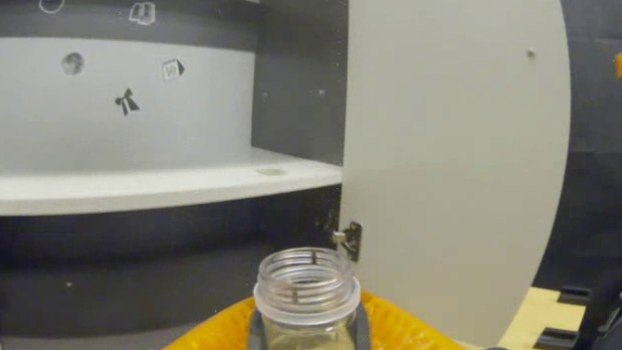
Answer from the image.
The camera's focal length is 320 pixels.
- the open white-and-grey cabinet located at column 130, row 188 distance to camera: 10.2 inches
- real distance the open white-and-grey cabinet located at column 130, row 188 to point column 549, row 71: 15.4 inches
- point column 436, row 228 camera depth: 12.5 inches
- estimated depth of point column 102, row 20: 14.5 inches
